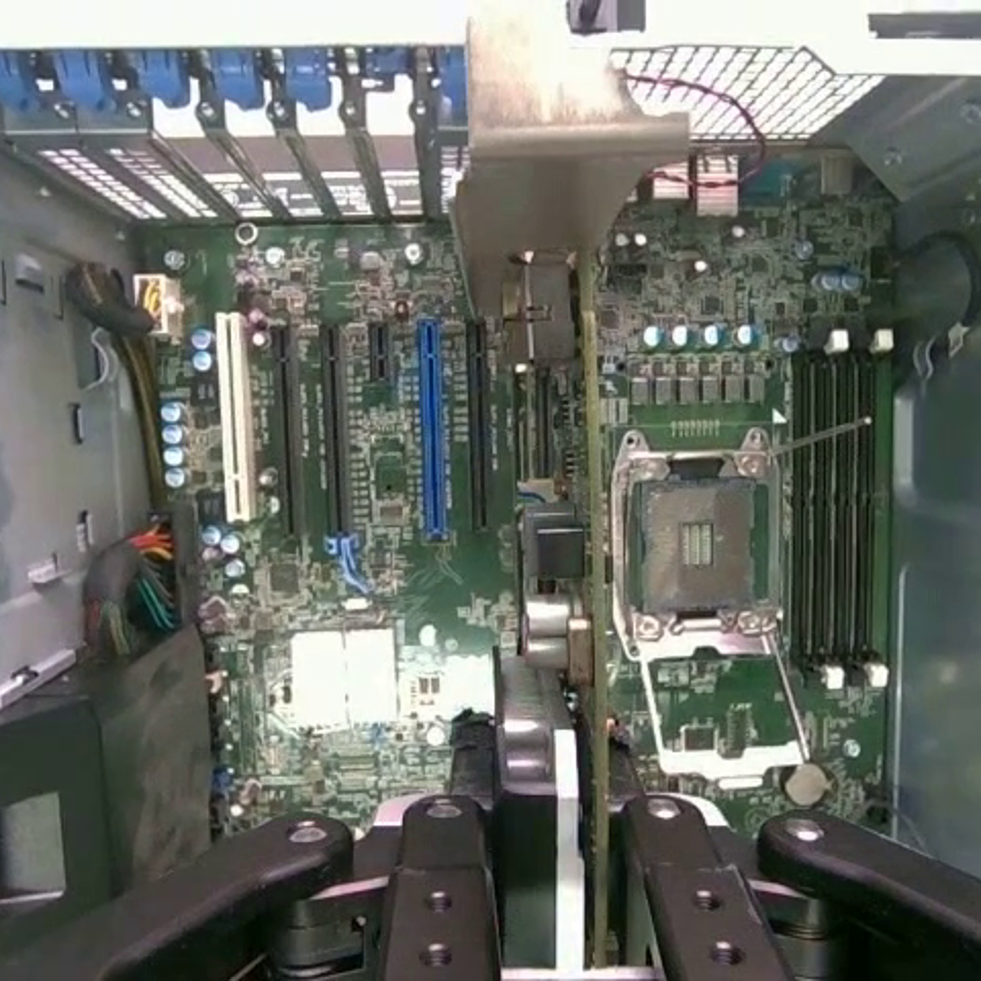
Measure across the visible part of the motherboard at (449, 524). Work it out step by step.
Physical size ≈ 30.7 cm
Edges: (196, 546), (888, 488)
Size in the image = √((888 − 196)² + (546 − 488)²) = 694 px
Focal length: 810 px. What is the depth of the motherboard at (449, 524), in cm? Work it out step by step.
Depth = focal length × physical size ÷ size in the image = 810 × 30.7 ÷ 694 = 35.8 cm
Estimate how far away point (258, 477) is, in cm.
34.3
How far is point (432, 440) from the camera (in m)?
0.339
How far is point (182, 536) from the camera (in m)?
0.330
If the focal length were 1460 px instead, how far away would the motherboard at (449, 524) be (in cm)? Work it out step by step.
Depth = focal length × physical size ÷ size in the image = 1460 × 30.7 ÷ 694 = 64.6 cm
